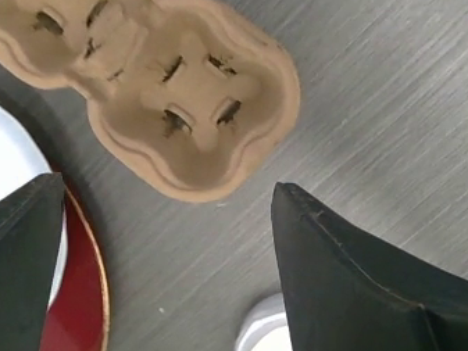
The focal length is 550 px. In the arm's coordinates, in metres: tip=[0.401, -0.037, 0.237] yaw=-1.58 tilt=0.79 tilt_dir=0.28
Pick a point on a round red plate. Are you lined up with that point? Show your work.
Round red plate: at (77, 326)
Where the gripper would land if lowered straight down: (249, 128)
Offset right in the image ≈ -0.134 m
Offset up in the image ≈ -0.164 m
Image right, in the arm's axes = (cos(yaw), sin(yaw)) = (cos(-1.58), sin(-1.58)) = (-0.009, -1.000)
Image up, in the arm's axes = (-sin(yaw), cos(yaw)) = (1.000, -0.009)
Move = offset right · image right + offset up · image up = -0.134 · (-0.009, -1.000) + (-0.164) · (1.000, -0.009) = (-0.163, 0.135) m
Goal = tip + move = (0.401, -0.037) + (-0.163, 0.135) = (0.238, 0.098) m
Length of the move = √((-0.163)² + 0.135²) = 0.212 m
Lined up (within 0.02 m)? 0.212 ≥ 0.02, so no
